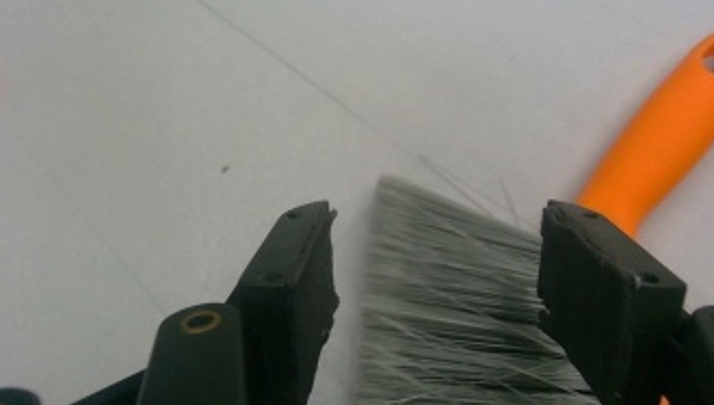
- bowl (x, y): can't see any bowl
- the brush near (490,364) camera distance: 13.0 cm
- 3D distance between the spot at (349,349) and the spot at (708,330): 9.6 cm
